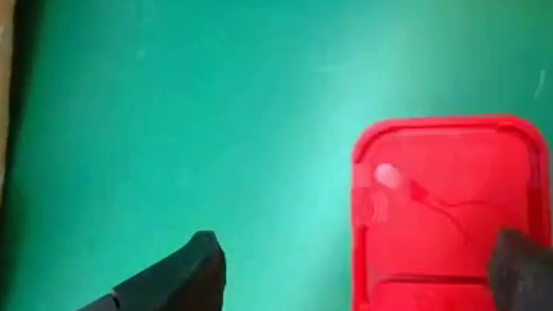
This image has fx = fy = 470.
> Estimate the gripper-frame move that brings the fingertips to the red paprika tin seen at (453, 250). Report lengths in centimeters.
right: 2.3 centimeters, up: 0.0 centimeters and forward: 0.2 centimeters
